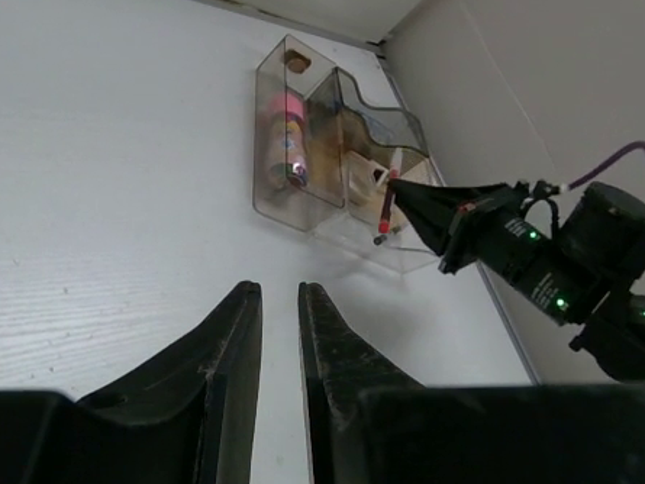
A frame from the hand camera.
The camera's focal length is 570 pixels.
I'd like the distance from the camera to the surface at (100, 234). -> 18.4 in.
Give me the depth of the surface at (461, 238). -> 20.9 in.
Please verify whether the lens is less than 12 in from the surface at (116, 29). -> No.
